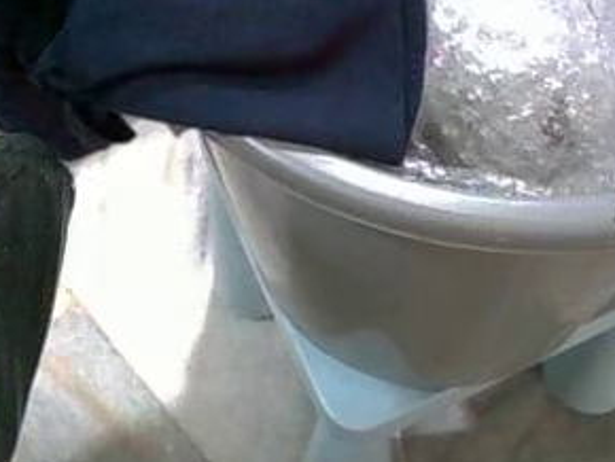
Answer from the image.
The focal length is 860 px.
So is the spot at (211, 388) further from the camera than 40 cm, would you say? Yes or no? Yes
So is the spot at (592, 138) further from the camera than 50 cm, would you say? Yes or no? No
So is the spot at (128, 79) further from the camera than 40 cm, would you say? Yes or no? No
So is the spot at (39, 454) further from the camera than 100 cm, would you say? Yes or no? No
So is the spot at (151, 458) further from the camera than 40 cm, would you say? Yes or no? Yes
So is the spot at (43, 113) further from the camera than 52 cm, would you say? Yes or no? No
How far does the spot at (410, 346) lie from the point of view of this shot (centimeters)? 45.9
